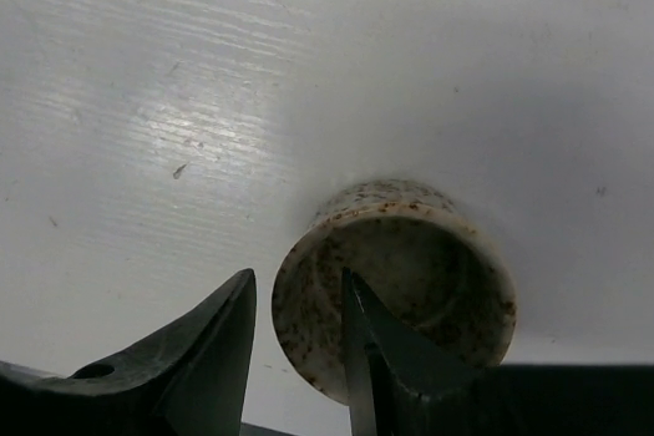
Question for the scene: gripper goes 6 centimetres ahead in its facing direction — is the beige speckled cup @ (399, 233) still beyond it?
no
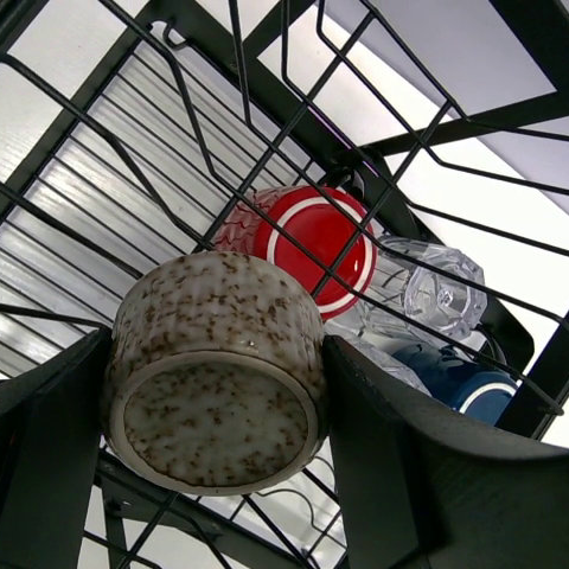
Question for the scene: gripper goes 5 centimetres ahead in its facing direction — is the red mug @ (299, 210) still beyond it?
yes
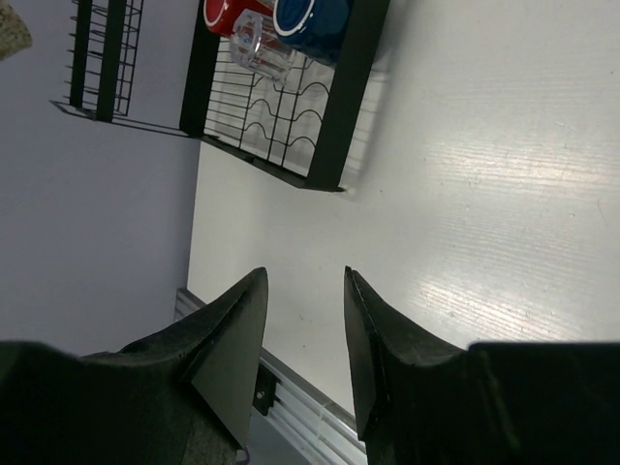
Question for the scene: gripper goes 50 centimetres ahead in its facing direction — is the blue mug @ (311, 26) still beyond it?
no
